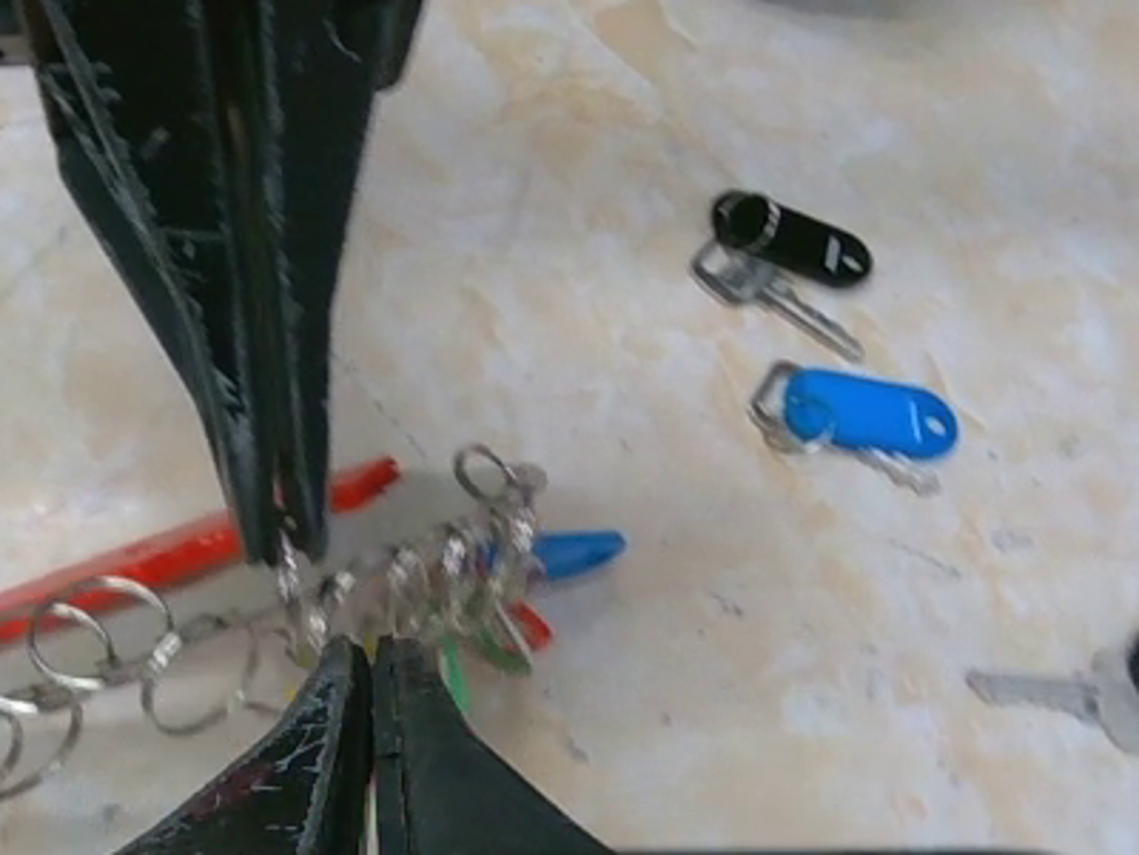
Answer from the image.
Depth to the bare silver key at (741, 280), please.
approximately 0.310 meters
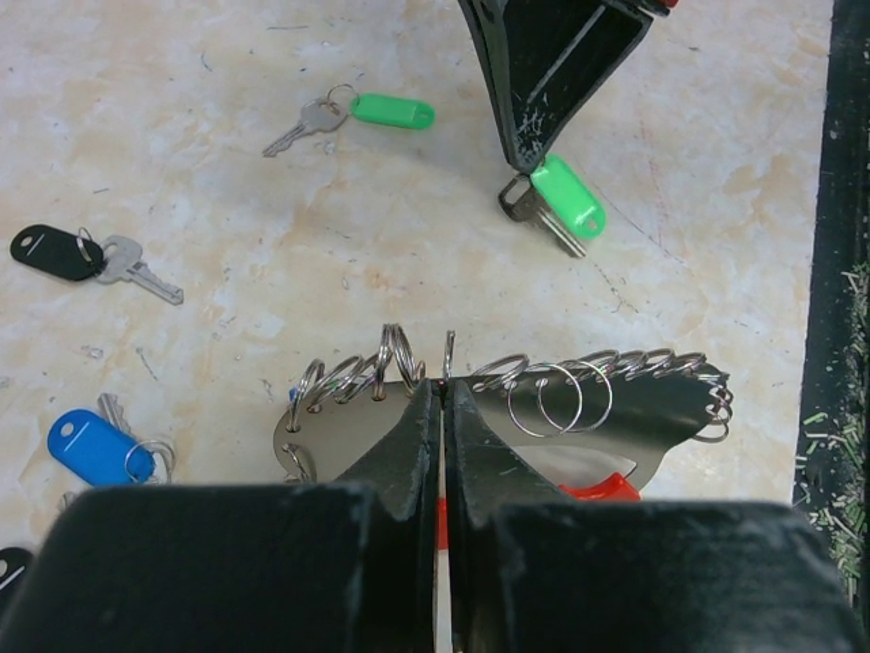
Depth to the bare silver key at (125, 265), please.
approximately 0.253 meters
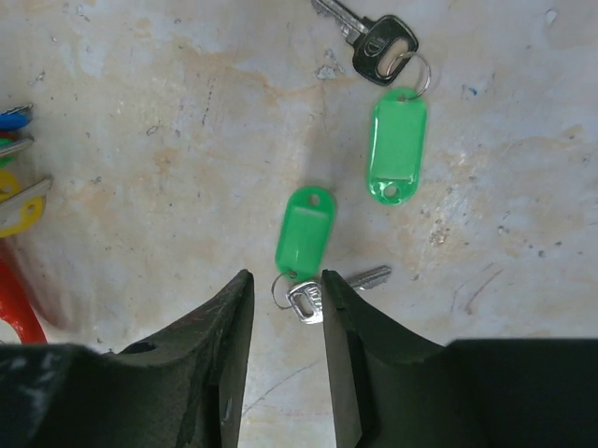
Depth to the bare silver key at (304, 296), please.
approximately 0.188 meters
